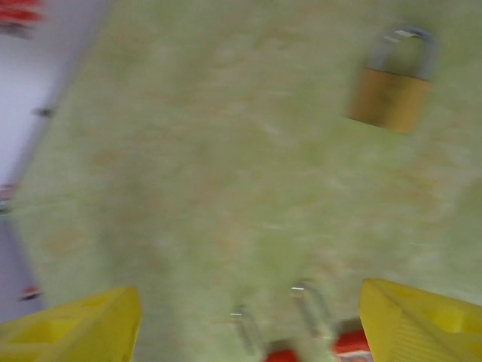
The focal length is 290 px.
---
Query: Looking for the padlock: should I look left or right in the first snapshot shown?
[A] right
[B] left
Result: A
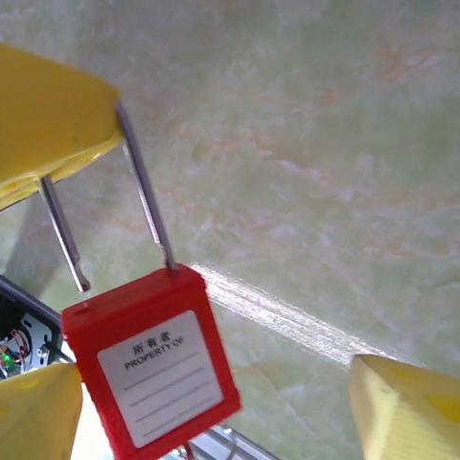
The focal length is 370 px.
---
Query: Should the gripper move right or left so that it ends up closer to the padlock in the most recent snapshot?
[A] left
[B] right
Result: A
